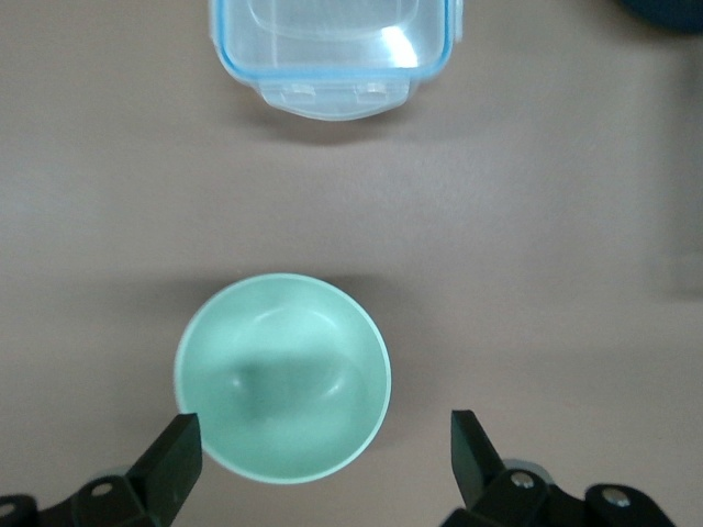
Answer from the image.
- Are the camera and the green bowl seen at (285, 377) less than 15in apart?
= Yes.
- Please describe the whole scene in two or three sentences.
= A plain greyish-beige surface is viewed from above, with an empty mint-green bowl in the lower part and a transparent, blue-rimmed container at the top edge. Two black gripper fingers enter from the bottom corners. Part of a dark, rounded object is visible in the upper right corner.
- What is the depth value of pixel (334, 292) (inches)? No need to be exact. Just the number.
= 11
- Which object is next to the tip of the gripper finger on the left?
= The mint-green bowl is next to it.
- camera to pixel (567, 499) distance pls
I need it in inches. No need to be exact. Just the number.
= 4
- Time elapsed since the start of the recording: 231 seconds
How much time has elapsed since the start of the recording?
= 231 seconds
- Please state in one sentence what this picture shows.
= The picture shows a mint-green bowl and a clear plastic container with a blue rim on a plain greyish-beige surface, with two black gripper fingers at the lower edge.
